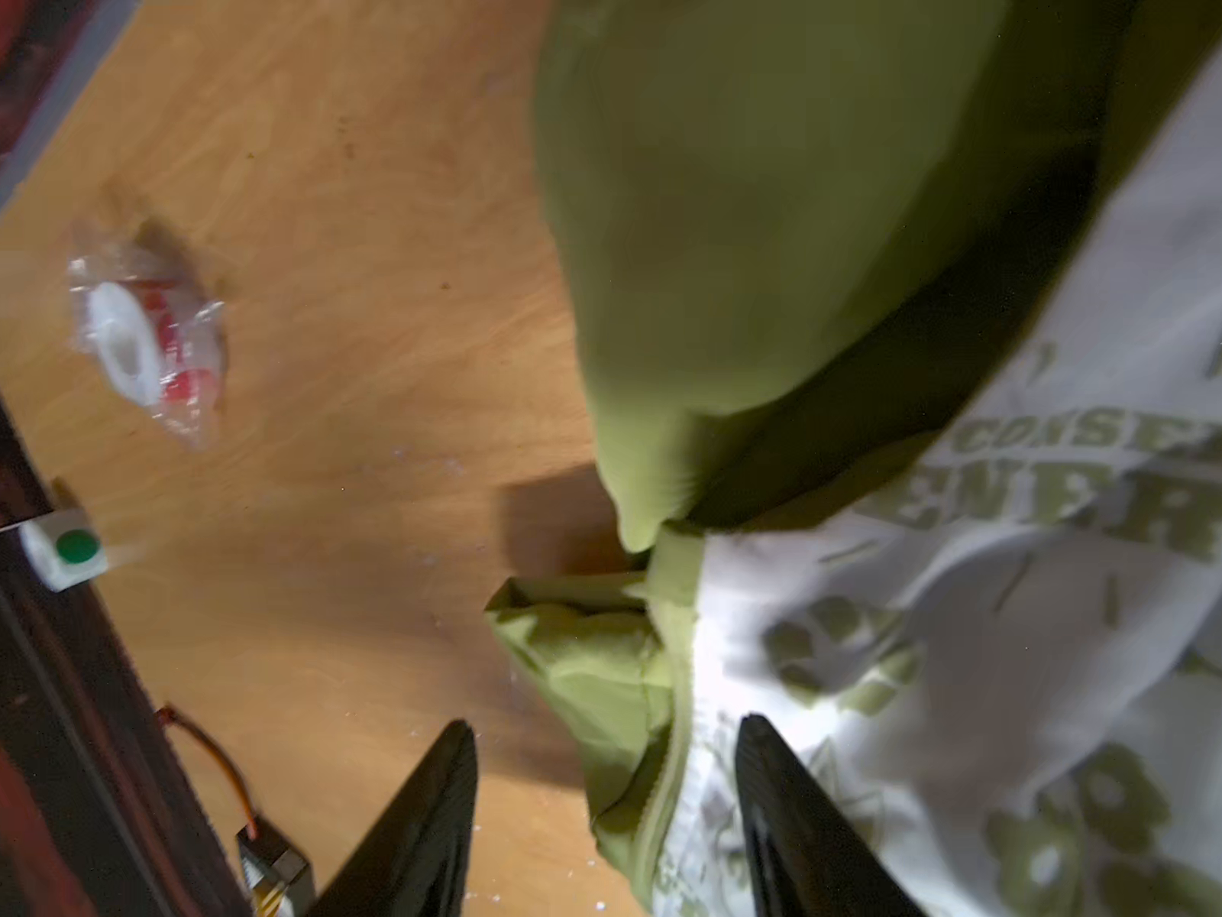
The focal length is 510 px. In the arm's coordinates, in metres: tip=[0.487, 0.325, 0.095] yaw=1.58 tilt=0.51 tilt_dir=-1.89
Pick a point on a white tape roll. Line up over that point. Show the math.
White tape roll: at (124, 335)
Spot straight below the gripper: (659, 640)
Error right in the picture ≈ -0.275 m
Error up in the picture ≈ 0.054 m
Picture right, in the arm's axes = (cos(yaw), sin(yaw)) = (cos(1.58), sin(1.58)) = (-0.009, 1.000)
Picture up, in the arm's axes = (-sin(yaw), cos(yaw)) = (-1.000, -0.009)
Move = error right × picture right + error up × picture up = -0.275 × (-0.009, 1.000) + 0.054 × (-1.000, -0.009) = (-0.052, -0.275) m
Target = tip + move = (0.487, 0.325) + (-0.052, -0.275) = (0.435, 0.050) m
Length of the move = √((-0.052)² + (-0.275)²) = 0.280 m
Already lined up (within 0.02 m)? 0.280 ≥ 0.02, so no
